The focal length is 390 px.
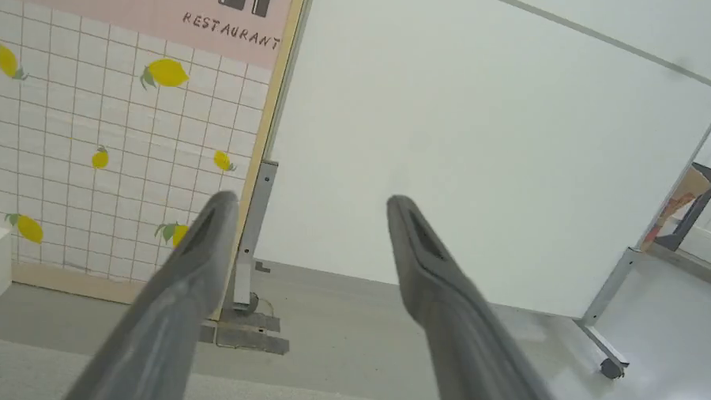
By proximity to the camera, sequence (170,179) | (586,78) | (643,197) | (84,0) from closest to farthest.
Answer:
1. (84,0)
2. (170,179)
3. (586,78)
4. (643,197)

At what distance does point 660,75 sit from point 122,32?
4.065 feet

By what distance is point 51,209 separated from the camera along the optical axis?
2.388 feet

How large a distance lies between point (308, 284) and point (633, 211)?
951 mm

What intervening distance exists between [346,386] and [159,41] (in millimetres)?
810

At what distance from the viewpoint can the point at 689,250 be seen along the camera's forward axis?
2.454 m

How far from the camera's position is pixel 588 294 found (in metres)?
1.332

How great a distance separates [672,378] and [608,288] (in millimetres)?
388

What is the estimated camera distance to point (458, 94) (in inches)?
37.83

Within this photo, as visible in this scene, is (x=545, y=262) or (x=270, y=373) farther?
(x=545, y=262)

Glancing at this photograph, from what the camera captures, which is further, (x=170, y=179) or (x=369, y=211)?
(x=369, y=211)

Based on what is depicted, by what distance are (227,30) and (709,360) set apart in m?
1.944

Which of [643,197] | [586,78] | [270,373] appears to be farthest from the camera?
[643,197]

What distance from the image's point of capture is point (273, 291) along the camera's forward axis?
1.085 meters

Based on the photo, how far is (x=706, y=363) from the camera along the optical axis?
5.028ft

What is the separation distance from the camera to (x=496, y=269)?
4.025ft

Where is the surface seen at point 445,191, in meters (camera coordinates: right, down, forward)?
(0.237, -0.024, 1.077)

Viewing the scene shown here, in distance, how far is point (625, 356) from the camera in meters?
1.408

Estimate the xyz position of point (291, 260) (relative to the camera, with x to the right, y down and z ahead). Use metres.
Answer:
(-0.179, 0.170, 1.093)

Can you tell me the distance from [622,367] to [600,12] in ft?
3.293

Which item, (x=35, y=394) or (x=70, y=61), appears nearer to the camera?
(x=35, y=394)

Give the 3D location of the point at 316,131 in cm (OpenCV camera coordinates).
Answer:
(-9.5, -16.7, 93.8)

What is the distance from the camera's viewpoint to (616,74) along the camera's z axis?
101.1 cm
